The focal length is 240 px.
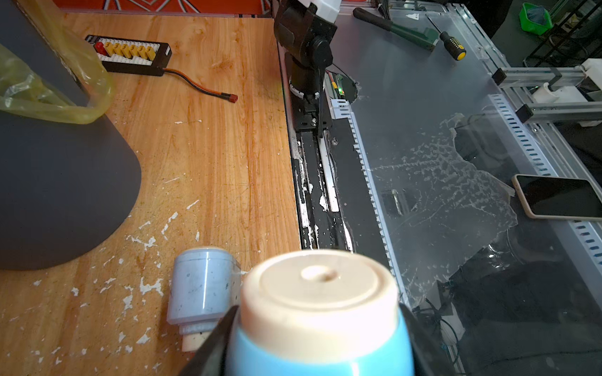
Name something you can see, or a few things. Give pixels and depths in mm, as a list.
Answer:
- blue pencil sharpener (320, 330): 57 mm
- pale blue-grey sharpener (200, 289): 226 mm

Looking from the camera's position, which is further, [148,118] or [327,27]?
[148,118]

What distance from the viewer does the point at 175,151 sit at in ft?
1.283

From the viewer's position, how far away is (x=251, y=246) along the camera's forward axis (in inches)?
13.09

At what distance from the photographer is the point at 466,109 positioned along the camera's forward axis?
1.570ft

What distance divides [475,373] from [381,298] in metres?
0.340

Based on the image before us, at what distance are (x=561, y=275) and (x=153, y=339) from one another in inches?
22.20

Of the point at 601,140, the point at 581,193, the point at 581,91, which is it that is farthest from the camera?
the point at 581,91

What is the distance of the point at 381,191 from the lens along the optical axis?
381 mm

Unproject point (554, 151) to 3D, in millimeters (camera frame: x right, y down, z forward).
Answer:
(517, -70, 445)

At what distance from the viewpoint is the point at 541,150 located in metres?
0.443

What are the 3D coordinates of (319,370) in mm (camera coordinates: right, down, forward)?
(4, 40, 56)

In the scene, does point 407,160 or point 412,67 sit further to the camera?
point 412,67

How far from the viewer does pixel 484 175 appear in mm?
408

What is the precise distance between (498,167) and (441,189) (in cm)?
13.6

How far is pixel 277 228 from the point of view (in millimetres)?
345

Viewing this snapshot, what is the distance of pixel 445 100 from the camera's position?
48.5 centimetres

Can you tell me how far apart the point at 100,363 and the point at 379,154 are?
1.452 feet
